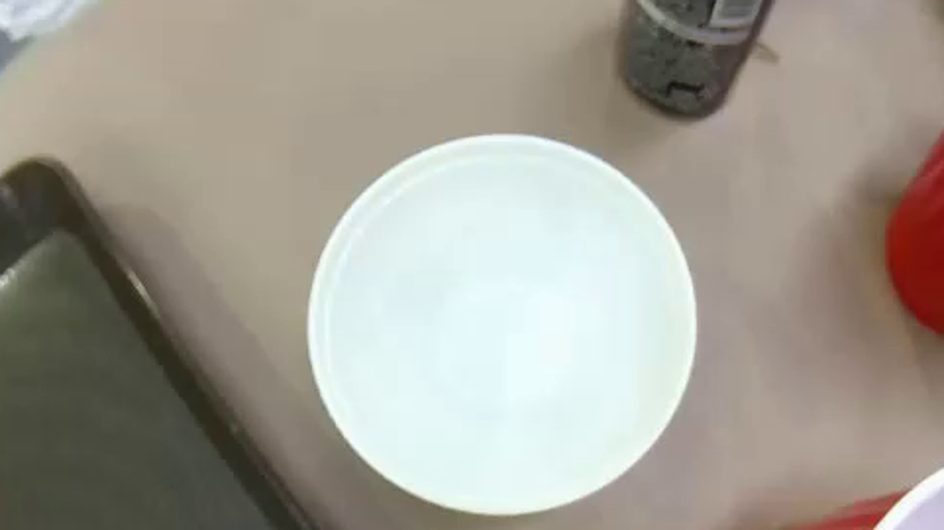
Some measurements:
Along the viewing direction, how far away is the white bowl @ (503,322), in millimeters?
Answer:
The camera is 238 mm from the white bowl @ (503,322).
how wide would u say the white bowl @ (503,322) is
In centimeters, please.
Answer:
Something like 11.0 cm.
